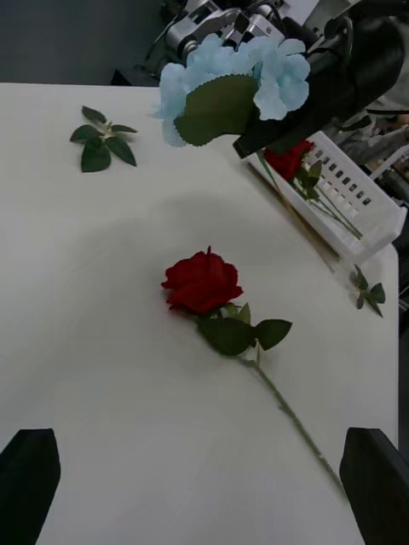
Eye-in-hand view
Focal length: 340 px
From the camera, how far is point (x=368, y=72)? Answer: 0.347 m
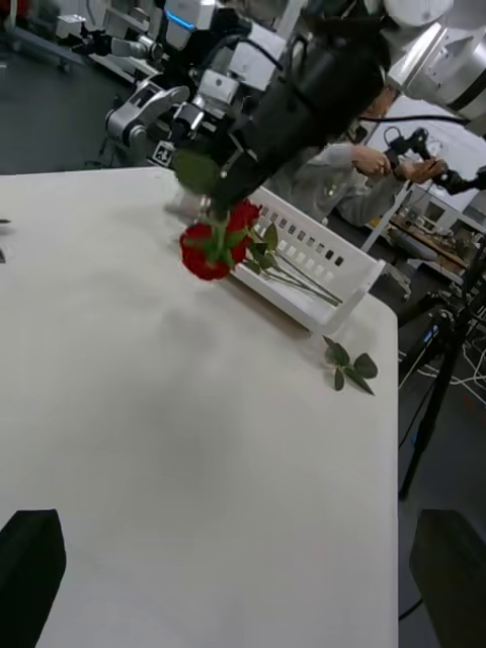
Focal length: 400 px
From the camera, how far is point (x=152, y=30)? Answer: 2.014 m
